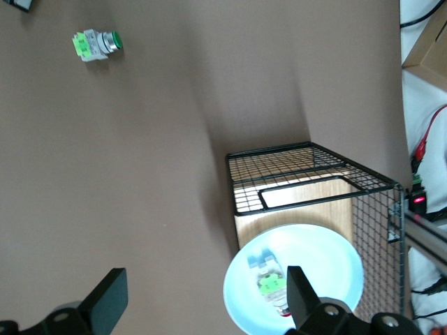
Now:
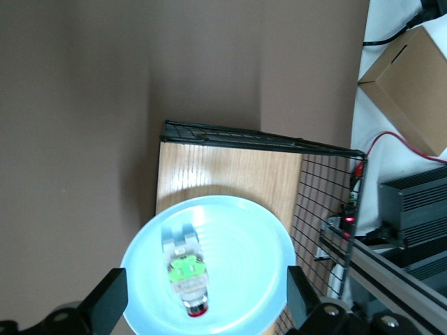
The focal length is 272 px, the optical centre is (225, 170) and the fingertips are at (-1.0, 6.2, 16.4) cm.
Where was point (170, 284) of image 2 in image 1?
[262, 296]
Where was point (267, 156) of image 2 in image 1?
[318, 183]
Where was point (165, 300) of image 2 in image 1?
[260, 306]
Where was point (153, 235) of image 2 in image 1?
[241, 263]
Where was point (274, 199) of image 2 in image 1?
[332, 215]
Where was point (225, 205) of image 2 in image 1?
[292, 228]
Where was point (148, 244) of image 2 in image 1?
[239, 270]
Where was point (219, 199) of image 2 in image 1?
[286, 227]
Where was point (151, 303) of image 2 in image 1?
[251, 309]
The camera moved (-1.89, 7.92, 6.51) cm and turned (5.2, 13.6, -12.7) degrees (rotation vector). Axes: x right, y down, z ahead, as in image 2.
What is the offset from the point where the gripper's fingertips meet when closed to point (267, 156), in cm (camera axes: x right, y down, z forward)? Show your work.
Same point in image 1: (318, 183)
Lens distortion: small
Corrected for the turn = (318, 183) rotated by (-5.2, -13.6, 12.7) degrees = (244, 219)
Parallax in y = 219 − 156 = 63 px
Pixels from centre = 219 − 170 = 49 px
Depth = (focal length × move down − pixels from centre × move ahead) / parallax = (272 × 7.92 − 49 × 6.51) / 63 = (2154.24 − 318.99) / 63 = 1835.25 / 63 = 29.1 cm
Right of the camera = (x − centre x) × depth / focal length = (267 − 225) × 29.1 / 272 = 4.5 cm
Down from the camera = (y − centre y) × depth / focal length = (156 − 170) × 29.1 / 272 = -1.5 cm
Offset = (right, down, depth) − fingertips = (4.5, -1.5, 29.1) − (-1.0, 6.2, 16.4) = (5.5, -7.7, 12.7) cm
Would closing now pinch that exact spot? no
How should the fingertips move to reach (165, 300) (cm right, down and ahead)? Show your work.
Same point in image 1: (260, 306)
Lens distortion: small
Corrected for the turn = (260, 306) rotated by (-5.2, -13.6, 12.7) degrees = (160, 337)
Parallax in y = 337 − 300 = 37 px
Pixels from centre = 337 − 170 = 167 px
Depth = (focal length × move down − pixels from centre × move ahead) / parallax = (272 × 7.92 − 167 × 6.51) / 37 = (2154.24 − 1087.17) / 37 = 1067.07 / 37 = 28.8 cm
Right of the camera ≈ -6.4 cm
Down from the camera ≈ 13.9 cm
Offset = (right, down, depth) − fingertips = (-6.4, 13.9, 28.8) − (-1.0, 6.2, 16.4) = (-5.4, 7.7, 12.4) cm
Would closing now pinch that exact spot? no
